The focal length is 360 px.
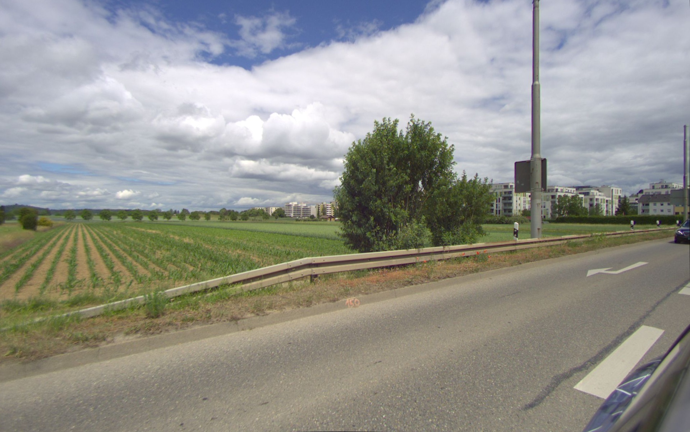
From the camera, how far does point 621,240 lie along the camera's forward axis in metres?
16.8

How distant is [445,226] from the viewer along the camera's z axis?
10.2 m

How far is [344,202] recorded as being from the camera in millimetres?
8162

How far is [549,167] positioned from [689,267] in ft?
16.8

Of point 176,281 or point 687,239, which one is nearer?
point 176,281

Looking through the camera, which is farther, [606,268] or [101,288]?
[101,288]

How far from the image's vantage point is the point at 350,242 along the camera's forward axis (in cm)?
872

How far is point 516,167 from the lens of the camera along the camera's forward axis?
14673mm

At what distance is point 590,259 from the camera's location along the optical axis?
11889 mm

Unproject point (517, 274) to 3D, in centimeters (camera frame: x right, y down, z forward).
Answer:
(440, 149, 885)

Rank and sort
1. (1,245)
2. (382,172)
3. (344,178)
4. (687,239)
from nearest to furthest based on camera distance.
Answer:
(382,172) < (344,178) < (687,239) < (1,245)

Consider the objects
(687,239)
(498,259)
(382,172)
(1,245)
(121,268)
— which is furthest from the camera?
(1,245)

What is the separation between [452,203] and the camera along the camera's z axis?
36.4 ft

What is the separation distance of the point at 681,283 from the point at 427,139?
6.40 meters

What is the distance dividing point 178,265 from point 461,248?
15007 millimetres

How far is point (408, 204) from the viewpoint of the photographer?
345 inches

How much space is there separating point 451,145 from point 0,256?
28.2m

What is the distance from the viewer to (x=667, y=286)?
24.9ft

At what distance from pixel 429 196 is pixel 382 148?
2.01m

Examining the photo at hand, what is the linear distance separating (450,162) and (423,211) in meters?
2.15

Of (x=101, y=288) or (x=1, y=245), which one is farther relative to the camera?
(x=1, y=245)

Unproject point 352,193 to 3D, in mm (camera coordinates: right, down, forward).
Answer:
(298, -425, 8816)

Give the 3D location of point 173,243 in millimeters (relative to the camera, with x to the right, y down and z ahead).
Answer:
(-14215, 2602, 30361)
